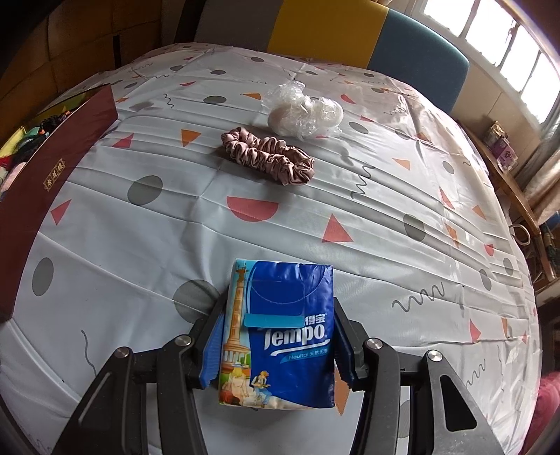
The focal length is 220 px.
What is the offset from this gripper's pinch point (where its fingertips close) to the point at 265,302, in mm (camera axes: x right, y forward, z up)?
(-7, -34, 10)

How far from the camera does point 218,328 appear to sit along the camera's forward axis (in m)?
0.088

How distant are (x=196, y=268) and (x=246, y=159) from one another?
94 mm

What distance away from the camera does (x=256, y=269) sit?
103 mm

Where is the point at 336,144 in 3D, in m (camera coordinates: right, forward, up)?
(0.064, 0.217, 0.113)

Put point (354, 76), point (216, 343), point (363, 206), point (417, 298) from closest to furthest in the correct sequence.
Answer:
point (216, 343) → point (417, 298) → point (363, 206) → point (354, 76)

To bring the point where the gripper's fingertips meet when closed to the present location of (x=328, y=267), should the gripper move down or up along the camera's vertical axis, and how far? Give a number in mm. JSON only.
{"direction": "up", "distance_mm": 25}

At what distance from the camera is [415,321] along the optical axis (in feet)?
0.434

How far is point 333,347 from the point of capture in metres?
0.085

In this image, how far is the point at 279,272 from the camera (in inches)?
4.02

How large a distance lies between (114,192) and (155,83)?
0.272 metres

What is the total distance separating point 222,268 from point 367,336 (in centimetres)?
8.8

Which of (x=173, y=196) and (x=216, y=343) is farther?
(x=173, y=196)

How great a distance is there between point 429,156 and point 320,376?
351mm

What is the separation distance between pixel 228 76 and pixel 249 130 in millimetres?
228

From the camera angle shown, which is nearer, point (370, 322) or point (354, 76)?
point (370, 322)

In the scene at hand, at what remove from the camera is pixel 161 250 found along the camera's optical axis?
12.2 centimetres

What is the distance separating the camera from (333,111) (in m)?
0.180

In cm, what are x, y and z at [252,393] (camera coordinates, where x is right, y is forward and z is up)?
(-1.1, 7.4, -6.2)

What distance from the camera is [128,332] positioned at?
9.3 cm

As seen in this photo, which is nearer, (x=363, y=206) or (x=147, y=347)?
(x=147, y=347)

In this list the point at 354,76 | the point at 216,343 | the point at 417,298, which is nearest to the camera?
the point at 216,343

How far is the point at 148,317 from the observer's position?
3.96 inches

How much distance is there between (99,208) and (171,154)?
79 mm

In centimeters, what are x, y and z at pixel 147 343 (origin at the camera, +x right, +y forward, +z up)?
(-7.3, 9.3, -5.5)

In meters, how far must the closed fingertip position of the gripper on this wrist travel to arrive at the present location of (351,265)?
0.056

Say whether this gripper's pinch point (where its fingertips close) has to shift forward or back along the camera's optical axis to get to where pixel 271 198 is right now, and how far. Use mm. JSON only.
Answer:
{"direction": "forward", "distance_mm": 31}
